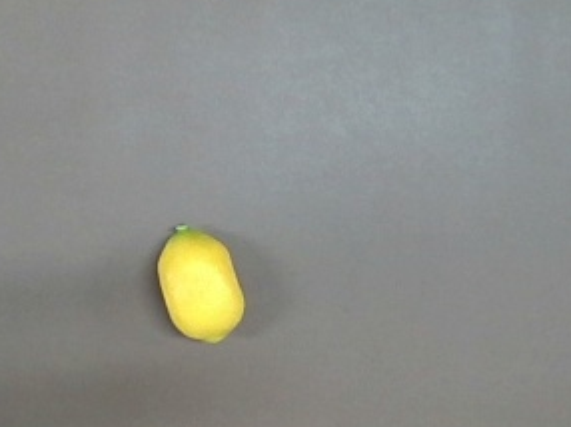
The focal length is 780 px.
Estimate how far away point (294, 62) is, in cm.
60.7
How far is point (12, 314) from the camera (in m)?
0.63
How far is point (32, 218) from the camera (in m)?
0.62
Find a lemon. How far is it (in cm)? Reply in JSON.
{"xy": [200, 284], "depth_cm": 57.1}
